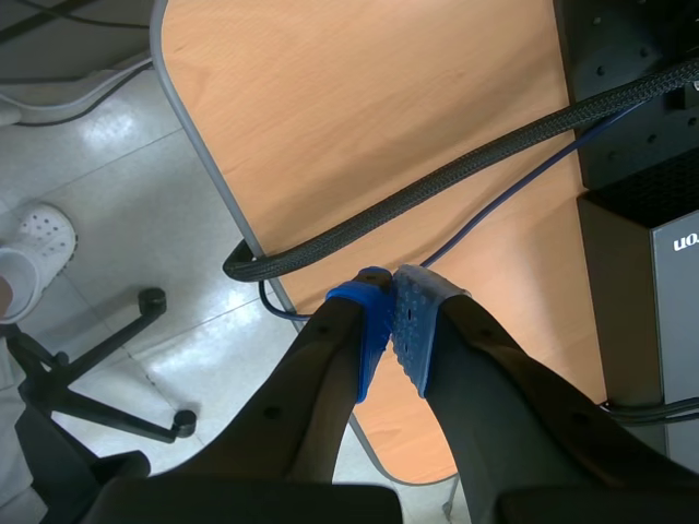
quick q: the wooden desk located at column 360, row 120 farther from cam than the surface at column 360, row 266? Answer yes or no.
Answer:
No
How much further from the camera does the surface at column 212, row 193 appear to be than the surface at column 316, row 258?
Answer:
About 73.9 centimetres
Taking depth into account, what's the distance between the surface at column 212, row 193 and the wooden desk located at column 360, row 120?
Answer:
About 82.8 centimetres
